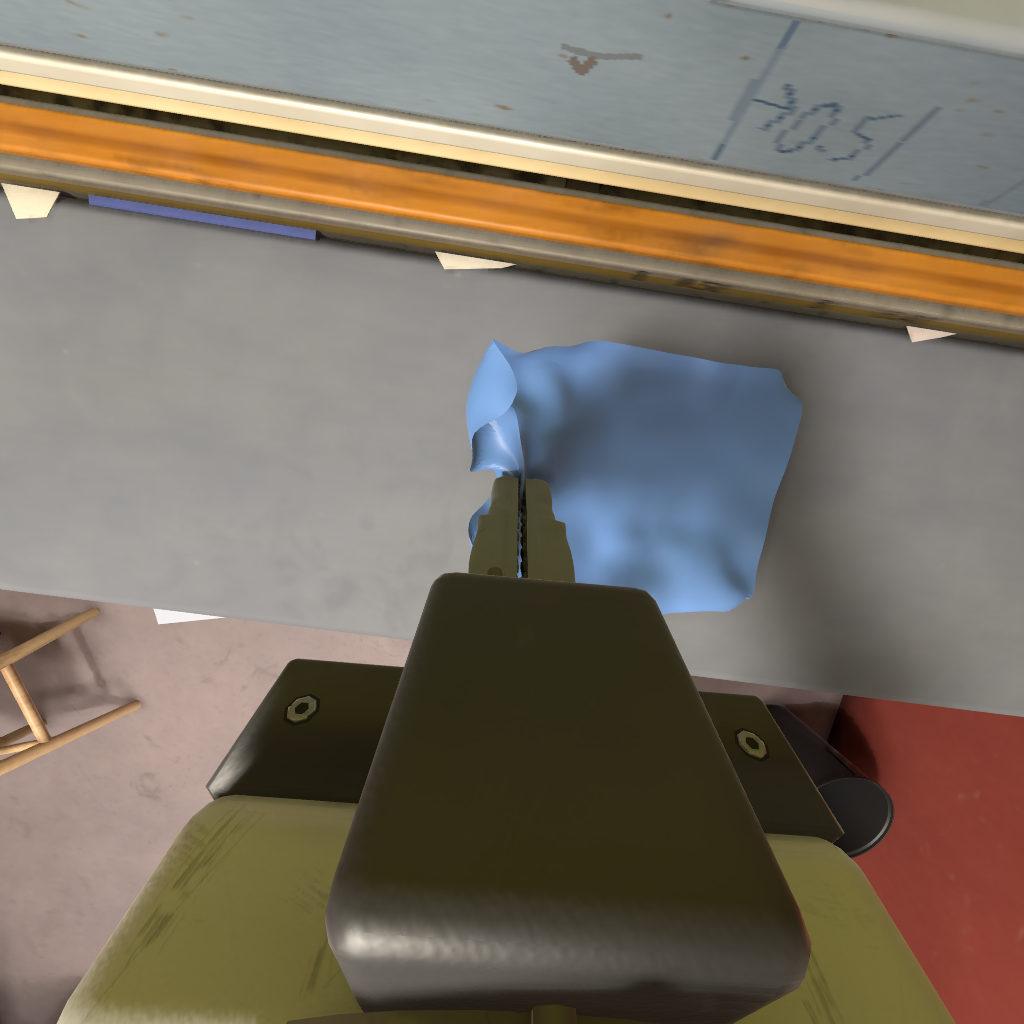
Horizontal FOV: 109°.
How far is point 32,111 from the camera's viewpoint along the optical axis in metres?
0.172

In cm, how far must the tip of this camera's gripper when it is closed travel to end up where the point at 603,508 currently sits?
6.2

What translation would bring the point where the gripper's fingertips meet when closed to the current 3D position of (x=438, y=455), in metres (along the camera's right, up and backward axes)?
(-0.048, 0.026, -0.052)

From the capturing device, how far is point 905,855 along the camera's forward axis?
2.966ft

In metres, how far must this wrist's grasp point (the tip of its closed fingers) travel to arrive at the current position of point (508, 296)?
0.118

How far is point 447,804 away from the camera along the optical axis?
27mm

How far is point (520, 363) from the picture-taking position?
0.162 m

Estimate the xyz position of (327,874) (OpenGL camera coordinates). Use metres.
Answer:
(-0.019, -0.038, -0.038)

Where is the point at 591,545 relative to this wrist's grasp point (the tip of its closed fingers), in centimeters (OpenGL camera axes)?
(4.2, -2.7, -4.0)

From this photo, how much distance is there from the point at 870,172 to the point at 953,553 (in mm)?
241

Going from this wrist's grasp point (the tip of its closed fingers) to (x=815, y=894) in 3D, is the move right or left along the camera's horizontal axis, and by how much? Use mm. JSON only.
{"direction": "right", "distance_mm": 29}

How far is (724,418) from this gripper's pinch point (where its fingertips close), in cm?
13.3

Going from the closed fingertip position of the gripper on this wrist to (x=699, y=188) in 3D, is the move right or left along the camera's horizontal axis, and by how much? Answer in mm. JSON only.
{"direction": "right", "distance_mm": 68}

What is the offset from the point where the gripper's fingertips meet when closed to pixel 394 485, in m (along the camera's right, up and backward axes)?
(-0.076, 0.008, -0.055)

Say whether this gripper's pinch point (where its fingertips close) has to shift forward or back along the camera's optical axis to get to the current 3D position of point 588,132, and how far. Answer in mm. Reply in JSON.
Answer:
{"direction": "back", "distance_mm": 45}

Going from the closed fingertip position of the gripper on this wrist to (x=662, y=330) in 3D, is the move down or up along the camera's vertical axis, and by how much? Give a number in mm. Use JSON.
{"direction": "up", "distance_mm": 96}

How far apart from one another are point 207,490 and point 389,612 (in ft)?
0.439

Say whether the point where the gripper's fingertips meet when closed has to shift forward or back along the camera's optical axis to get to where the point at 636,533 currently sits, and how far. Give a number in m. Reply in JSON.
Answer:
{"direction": "forward", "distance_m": 0.048}

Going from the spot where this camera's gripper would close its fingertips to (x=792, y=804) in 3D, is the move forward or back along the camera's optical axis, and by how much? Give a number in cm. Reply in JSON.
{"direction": "back", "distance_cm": 12.0}

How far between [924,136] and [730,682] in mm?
1290
